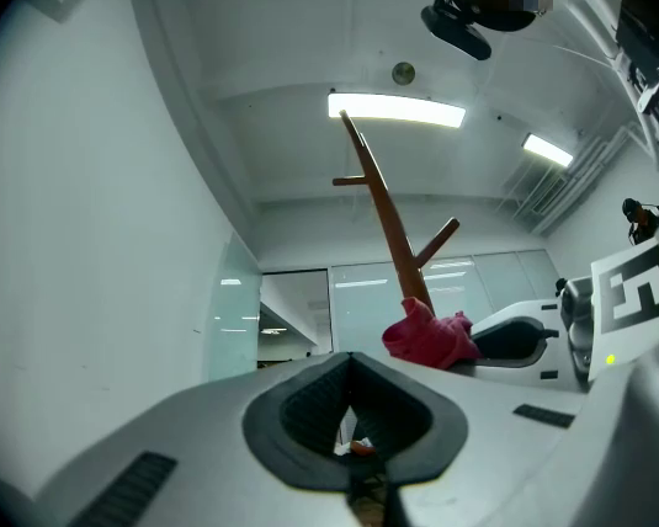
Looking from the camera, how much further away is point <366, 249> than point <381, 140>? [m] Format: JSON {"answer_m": 0.48}
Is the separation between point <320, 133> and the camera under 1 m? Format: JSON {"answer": false}
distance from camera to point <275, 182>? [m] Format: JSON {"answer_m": 2.01}
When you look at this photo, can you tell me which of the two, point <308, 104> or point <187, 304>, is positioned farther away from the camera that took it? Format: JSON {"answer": "point <308, 104>"}
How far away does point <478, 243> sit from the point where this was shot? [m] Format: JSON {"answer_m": 1.98}
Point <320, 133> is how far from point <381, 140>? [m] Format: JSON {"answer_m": 0.60}
